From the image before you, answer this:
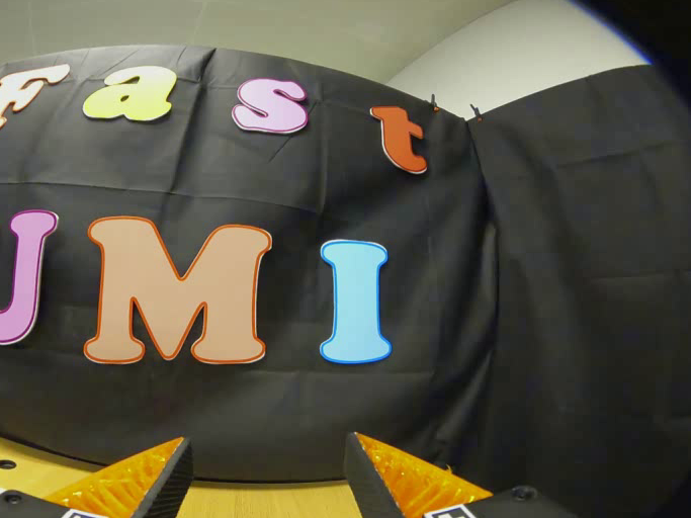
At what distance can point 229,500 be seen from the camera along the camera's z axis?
1.393 feet

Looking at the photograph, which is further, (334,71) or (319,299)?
(334,71)

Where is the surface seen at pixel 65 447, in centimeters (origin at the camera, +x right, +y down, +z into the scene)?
(-54.6, 42.5, 35.6)

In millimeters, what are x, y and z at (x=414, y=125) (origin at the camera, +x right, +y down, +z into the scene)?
(235, -471, 927)

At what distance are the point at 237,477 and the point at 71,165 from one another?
0.83m

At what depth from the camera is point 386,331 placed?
69.0 cm

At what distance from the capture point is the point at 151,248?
1.685 feet

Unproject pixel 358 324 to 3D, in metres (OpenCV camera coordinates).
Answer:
(0.030, 0.152, 0.663)

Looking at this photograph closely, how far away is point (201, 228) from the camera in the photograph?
1.871ft

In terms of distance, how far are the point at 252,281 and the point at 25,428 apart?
61.1cm

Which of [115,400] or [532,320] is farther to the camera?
[532,320]

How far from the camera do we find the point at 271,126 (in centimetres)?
69.7

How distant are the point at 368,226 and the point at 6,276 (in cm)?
79.2

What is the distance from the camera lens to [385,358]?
66.6 centimetres

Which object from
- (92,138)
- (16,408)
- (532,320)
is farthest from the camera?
(532,320)

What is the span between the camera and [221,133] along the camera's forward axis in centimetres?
64.2

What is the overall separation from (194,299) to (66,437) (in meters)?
0.45

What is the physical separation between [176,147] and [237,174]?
15.2cm

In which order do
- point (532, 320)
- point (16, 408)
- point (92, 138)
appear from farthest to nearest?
point (532, 320) → point (92, 138) → point (16, 408)

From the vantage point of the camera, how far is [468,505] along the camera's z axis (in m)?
0.07

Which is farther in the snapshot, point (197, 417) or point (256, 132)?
point (256, 132)

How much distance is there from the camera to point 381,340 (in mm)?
675

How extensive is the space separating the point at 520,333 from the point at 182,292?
2.860 feet
